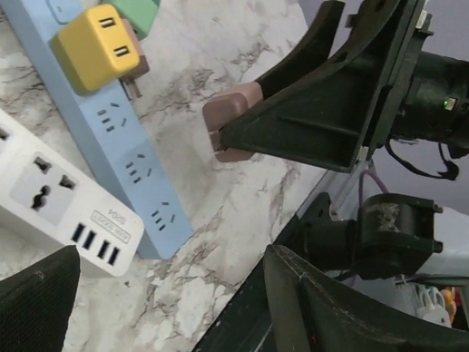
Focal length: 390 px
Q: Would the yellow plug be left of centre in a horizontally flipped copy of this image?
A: No
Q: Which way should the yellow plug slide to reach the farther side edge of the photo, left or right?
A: Right
